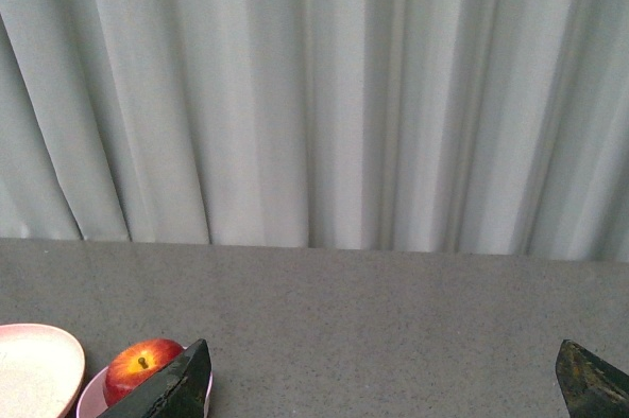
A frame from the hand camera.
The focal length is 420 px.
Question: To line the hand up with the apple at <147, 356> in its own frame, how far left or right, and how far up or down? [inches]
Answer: It's 7.1 in to the left and 7.6 in down in the gripper's frame.

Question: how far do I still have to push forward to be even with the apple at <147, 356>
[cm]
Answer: Approximately 20.0 cm.

